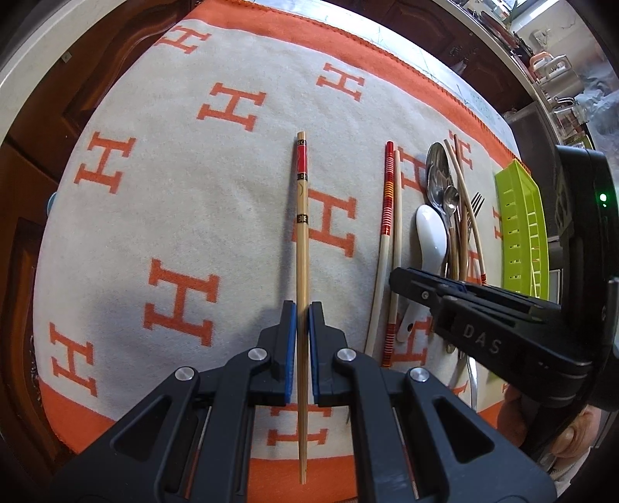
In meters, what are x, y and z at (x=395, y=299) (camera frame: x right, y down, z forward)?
(0.066, 0.040, 0.160)

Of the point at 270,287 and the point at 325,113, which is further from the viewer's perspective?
the point at 325,113

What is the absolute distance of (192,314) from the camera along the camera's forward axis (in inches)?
4.84

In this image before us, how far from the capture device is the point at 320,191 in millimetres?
160

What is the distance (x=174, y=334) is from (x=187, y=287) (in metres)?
0.030

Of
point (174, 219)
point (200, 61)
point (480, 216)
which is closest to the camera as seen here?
point (174, 219)

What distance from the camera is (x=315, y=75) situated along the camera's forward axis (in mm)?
180

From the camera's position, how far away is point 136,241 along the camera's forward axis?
119 millimetres

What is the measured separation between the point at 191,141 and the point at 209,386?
14.5 centimetres

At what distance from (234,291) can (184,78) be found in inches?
6.78

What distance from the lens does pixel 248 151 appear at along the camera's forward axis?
149mm

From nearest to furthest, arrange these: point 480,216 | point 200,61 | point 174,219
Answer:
point 174,219, point 200,61, point 480,216

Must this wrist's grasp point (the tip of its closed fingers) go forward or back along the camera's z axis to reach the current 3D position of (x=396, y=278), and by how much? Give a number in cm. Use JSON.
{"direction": "forward", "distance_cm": 2.2}

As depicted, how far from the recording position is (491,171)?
251 mm

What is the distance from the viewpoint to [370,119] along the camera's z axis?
0.616ft

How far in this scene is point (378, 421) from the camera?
4.5 cm

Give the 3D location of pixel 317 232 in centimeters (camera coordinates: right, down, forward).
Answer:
(0.9, -0.7, 15.4)

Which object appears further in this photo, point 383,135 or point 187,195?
point 383,135

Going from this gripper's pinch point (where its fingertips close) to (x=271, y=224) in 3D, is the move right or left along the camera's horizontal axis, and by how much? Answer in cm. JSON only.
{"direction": "left", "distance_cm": 2.0}

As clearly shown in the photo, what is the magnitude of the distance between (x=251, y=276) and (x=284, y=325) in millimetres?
52

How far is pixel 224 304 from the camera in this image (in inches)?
5.11

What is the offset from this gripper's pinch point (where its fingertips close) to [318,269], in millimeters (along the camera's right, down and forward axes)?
(10, -18, 20)

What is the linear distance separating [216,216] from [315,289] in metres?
0.076

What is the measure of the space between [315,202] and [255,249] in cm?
5.0

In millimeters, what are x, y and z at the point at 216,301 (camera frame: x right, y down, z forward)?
(-50, 34, 128)

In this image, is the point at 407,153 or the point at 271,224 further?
the point at 407,153

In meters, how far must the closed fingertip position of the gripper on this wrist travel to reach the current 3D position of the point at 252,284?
0.032
